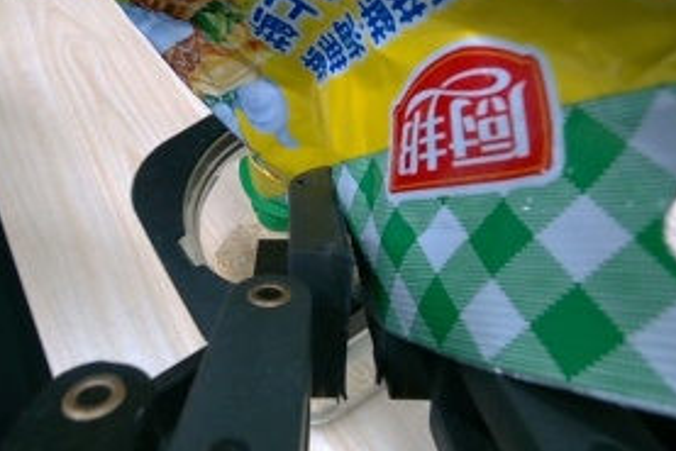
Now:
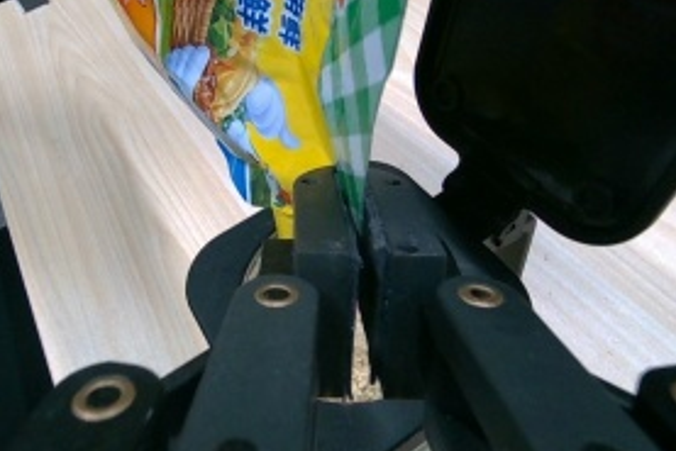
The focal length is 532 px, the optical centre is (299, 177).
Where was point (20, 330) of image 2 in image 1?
[8, 263]
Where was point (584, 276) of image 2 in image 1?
hidden
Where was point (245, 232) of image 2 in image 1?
[190, 136]
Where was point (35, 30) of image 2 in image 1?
out of view
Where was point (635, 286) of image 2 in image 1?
hidden
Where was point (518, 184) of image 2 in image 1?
moved
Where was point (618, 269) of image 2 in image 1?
hidden
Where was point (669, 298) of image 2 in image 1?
hidden
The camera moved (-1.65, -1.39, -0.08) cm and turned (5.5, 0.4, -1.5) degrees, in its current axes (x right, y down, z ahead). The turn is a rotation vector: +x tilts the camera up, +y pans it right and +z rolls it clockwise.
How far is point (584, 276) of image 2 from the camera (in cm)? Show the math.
Match in image 1: hidden, so can't triangulate
Estimated depth ≈ 21.8 cm
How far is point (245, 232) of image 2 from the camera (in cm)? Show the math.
Match in image 1: (190, 136)
Lens distortion: small
Corrected for the turn = (190, 136) rotated by (-5.5, -0.4, 1.5) degrees = (187, 184)
Shift in x = 187 - 245 = -58 px
Pixels from centre = 187 - 299 = -112 px
Depth = (focal length · move right - pixels from centre · move ahead) / shift = (532 · (-1.65) - (-112) · (-0.08)) / (-58) = (-877.8 - 8.96) / (-58) = -886.76 / (-58) = 15.3 cm
